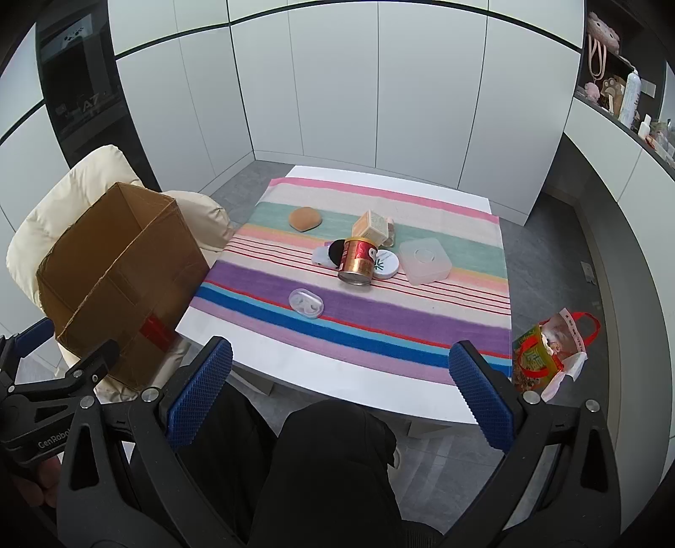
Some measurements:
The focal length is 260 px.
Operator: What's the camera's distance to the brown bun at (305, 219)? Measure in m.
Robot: 0.526m
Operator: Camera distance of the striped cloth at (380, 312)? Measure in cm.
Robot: 39.8cm
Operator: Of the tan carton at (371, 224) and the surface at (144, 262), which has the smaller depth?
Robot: The surface at (144, 262)
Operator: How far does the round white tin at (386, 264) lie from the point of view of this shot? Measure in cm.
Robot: 44.0cm
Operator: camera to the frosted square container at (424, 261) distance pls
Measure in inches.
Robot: 16.7in
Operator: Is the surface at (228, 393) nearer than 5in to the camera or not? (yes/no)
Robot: No
